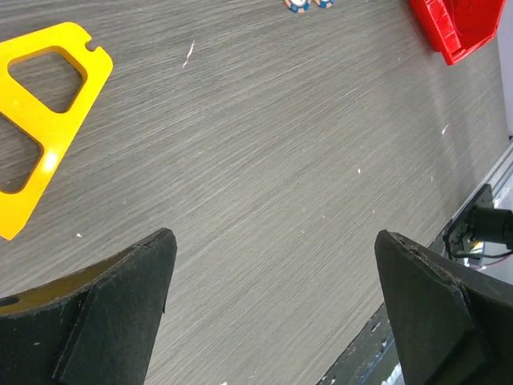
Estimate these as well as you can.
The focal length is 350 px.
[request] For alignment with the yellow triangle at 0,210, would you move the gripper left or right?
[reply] Left.
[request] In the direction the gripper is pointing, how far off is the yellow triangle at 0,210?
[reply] 3.6cm.
